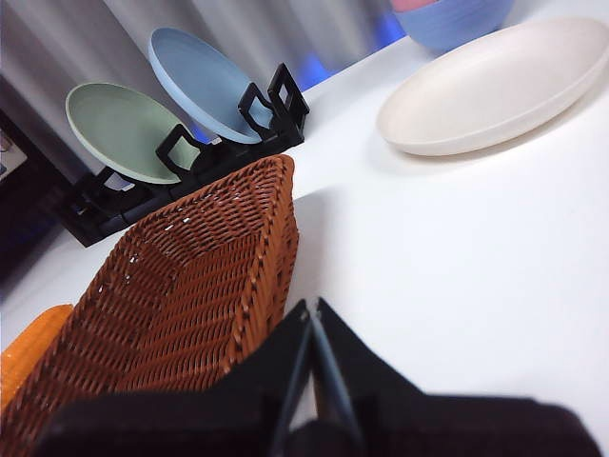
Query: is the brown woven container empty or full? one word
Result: Empty
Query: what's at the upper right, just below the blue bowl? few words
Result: a cream oval plate
Query: Which one is more distant from the lens: the surface at (479, 180) or the cream plate at (495, 84)?
Result: the cream plate at (495, 84)
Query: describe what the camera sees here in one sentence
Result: A gripper over a white table with a brown wicker basket, a black rack holding a green and a blue plate, a cream dish, and part of an orange object at the left edge.
